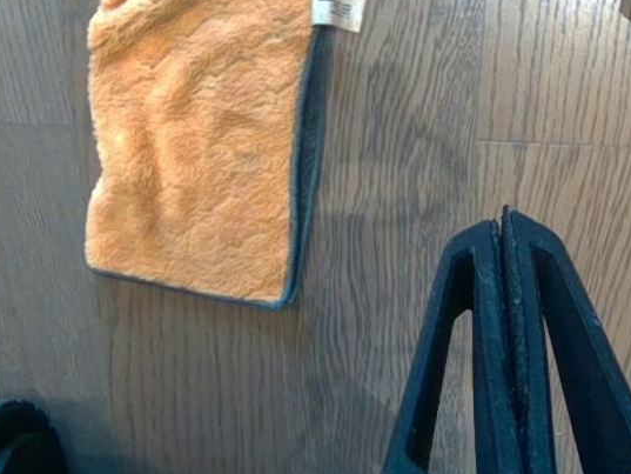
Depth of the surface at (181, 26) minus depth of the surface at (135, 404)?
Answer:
-4.0 inches
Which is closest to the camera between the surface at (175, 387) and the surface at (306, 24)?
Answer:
The surface at (306, 24)
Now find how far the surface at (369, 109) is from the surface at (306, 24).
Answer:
2.5 inches
